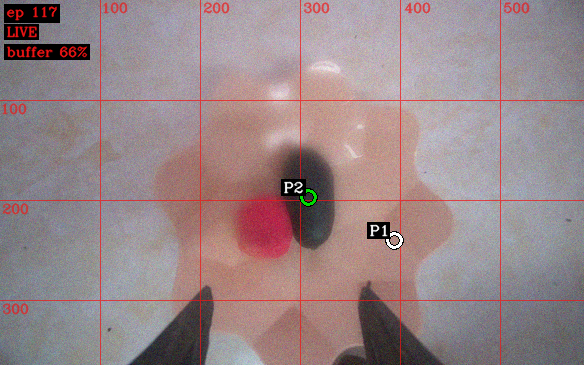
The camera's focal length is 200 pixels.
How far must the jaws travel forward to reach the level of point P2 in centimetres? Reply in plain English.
Roughly 9.6 centimetres.
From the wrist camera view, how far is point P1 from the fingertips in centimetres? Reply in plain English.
The fingertips are 15.5 centimetres from point P1.
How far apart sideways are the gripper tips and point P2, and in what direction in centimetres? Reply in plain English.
Around 2.3 centimetres to the right.
